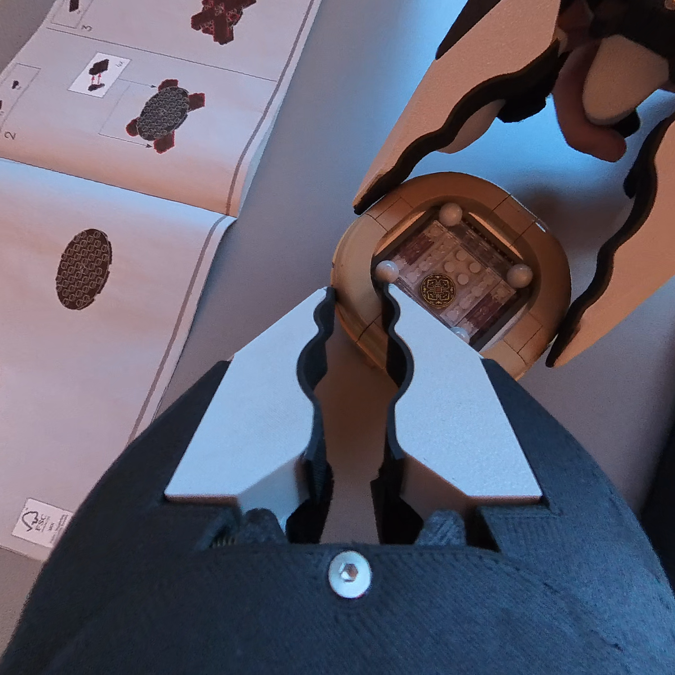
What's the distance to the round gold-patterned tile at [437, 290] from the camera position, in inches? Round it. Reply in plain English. The round gold-patterned tile at [437, 290] has a depth from the camera of 6 inches.
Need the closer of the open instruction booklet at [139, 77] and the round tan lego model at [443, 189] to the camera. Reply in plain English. In the comparison between the open instruction booklet at [139, 77] and the round tan lego model at [443, 189], the closer to the camera is the round tan lego model.
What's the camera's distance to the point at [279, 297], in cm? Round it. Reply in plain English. Seen from the camera, the point at [279, 297] lies at a depth of 20 centimeters.
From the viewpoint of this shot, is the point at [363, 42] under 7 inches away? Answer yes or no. No.
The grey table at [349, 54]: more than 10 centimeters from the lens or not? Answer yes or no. Yes.
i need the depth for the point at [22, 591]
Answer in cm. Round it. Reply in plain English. In camera coordinates, the point at [22, 591] has a depth of 18 centimeters.
